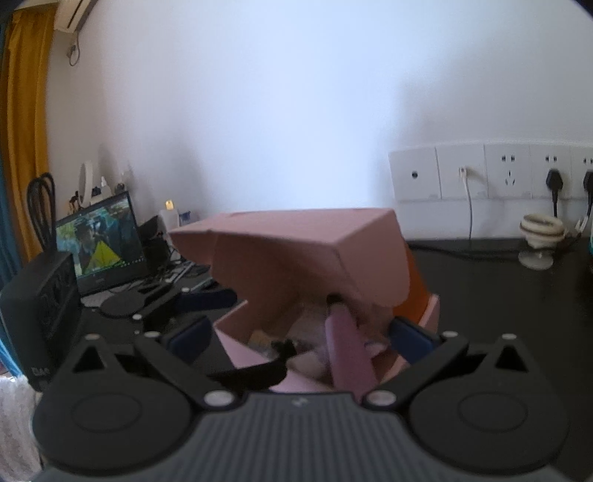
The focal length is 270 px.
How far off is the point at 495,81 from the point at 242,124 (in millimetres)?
525

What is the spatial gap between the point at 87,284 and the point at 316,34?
2.858 ft

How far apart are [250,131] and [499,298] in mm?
565

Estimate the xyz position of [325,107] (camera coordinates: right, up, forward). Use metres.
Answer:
(0.051, 0.271, 0.463)

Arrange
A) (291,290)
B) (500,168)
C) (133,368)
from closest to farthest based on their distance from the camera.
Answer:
(133,368)
(291,290)
(500,168)

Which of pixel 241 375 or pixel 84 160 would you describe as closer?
pixel 241 375

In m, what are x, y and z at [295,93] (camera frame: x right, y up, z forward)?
(-0.006, 0.312, 0.478)

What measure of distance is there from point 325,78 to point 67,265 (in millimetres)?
493

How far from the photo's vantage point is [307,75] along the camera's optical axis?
0.450 metres

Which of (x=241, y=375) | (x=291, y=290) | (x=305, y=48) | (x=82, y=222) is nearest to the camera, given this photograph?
(x=241, y=375)

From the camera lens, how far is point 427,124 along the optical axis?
0.385m

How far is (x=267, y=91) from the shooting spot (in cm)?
50.5

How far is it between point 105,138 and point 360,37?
3.780ft

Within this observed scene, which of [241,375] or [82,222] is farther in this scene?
[82,222]

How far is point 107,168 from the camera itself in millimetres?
1014

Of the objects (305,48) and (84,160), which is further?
(84,160)

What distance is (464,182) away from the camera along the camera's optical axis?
362mm

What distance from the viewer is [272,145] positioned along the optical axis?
55.6cm

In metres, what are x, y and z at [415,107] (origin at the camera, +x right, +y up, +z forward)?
(0.196, 0.240, 0.383)

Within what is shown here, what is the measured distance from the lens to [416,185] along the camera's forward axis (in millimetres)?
436

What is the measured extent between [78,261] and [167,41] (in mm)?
707

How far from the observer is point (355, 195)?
0.509 m

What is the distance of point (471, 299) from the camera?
27.3 centimetres
